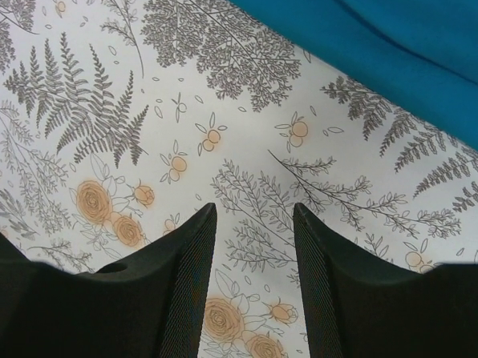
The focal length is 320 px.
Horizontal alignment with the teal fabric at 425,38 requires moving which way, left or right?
Right, that's it.

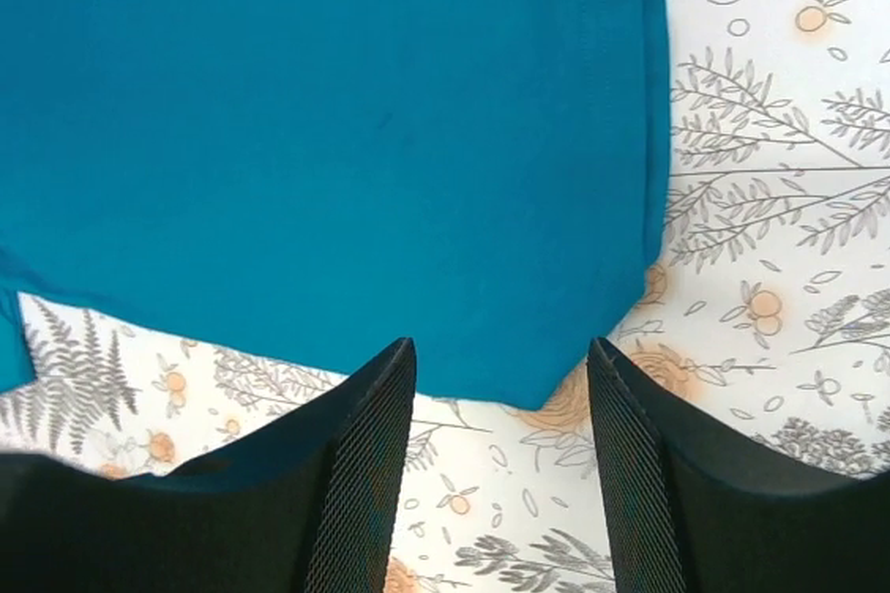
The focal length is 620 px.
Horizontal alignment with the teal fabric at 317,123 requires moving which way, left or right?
Left, that's it.

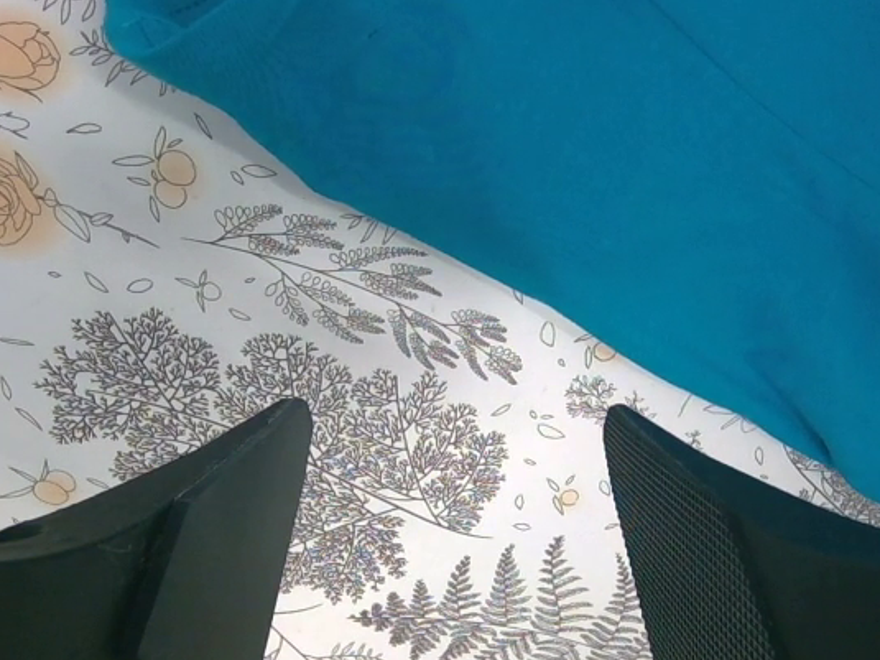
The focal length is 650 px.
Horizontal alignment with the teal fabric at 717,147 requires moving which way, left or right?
Right, that's it.

